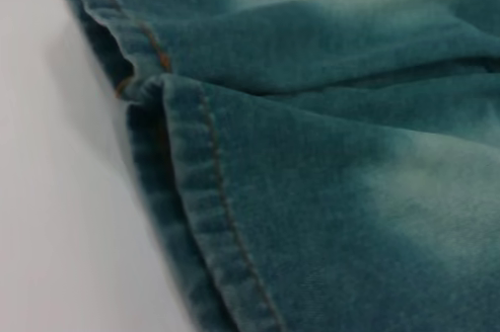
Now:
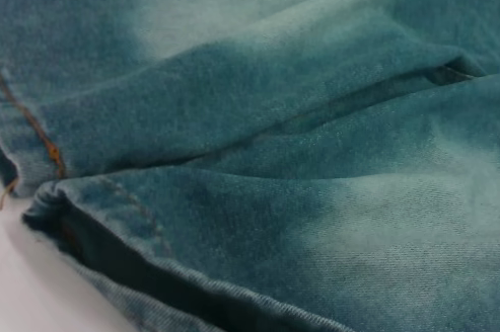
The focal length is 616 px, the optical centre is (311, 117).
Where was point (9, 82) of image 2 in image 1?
[122, 7]
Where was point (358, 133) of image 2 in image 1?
[420, 100]
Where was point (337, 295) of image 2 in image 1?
[392, 229]
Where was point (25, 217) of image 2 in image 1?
[130, 107]
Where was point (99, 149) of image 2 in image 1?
[199, 65]
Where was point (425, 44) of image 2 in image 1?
[487, 35]
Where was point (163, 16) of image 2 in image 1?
out of view
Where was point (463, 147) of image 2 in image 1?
out of view
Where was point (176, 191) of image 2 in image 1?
[261, 113]
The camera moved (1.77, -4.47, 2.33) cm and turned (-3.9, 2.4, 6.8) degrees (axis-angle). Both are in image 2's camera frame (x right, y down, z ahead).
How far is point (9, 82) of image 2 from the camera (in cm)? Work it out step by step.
Match in image 1: (122, 7)
Lens distortion: small
With the camera's turn undone = (122, 7) rotated by (3.9, -2.4, -6.8) degrees = (76, -13)
Shift in y = -13 - 82 = -95 px
Pixels from centre = -13 - 117 = -130 px
Depth = (focal length * move down - pixels from centre * move ahead) / shift = (616 * (-4.47) - (-130) * 2.33) / (-95) = (-2753.52 - (-302.9)) / (-95) = -2450.62 / (-95) = 25.8 cm
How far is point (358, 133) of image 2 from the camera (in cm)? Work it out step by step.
Match in image 1: (420, 100)
Lens distortion: small
With the camera's turn undone = (420, 100) rotated by (3.9, -2.4, -6.8) degrees = (389, 47)
Shift in y = 47 - 133 = -86 px
Pixels from centre = 47 - 117 = -70 px
Depth = (focal length * move down - pixels from centre * move ahead) / shift = (616 * (-4.47) - (-70) * 2.33) / (-86) = (-2753.52 - (-163.1)) / (-86) = -2590.42 / (-86) = 30.1 cm
